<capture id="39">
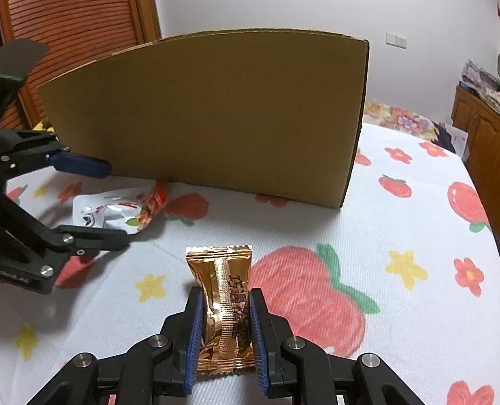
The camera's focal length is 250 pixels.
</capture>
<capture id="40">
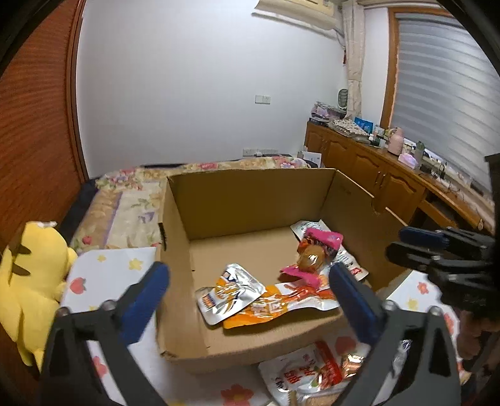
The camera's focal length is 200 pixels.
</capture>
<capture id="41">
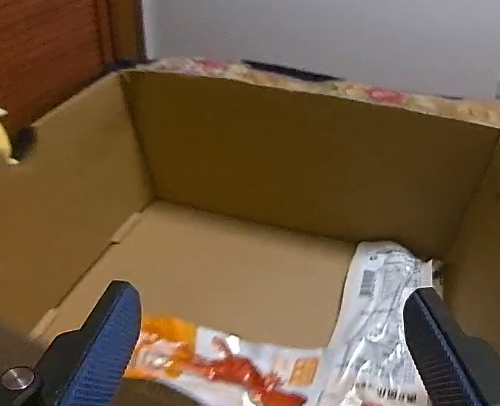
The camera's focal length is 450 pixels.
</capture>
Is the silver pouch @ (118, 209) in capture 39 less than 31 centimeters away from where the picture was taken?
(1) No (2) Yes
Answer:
2
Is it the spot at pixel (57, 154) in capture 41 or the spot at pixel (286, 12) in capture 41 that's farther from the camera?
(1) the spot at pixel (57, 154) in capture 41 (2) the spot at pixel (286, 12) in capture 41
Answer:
2
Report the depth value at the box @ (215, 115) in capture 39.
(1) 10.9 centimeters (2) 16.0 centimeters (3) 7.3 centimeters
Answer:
2
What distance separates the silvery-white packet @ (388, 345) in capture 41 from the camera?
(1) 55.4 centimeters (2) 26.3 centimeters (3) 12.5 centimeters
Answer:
2
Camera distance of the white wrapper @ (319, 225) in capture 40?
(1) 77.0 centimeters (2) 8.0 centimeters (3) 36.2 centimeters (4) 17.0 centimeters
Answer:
3
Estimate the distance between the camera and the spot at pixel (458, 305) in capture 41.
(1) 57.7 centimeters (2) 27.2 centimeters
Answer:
2
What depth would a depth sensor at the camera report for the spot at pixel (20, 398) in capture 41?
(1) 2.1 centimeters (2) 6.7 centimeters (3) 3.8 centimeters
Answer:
2
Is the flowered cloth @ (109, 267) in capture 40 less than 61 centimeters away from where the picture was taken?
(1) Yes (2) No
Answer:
1
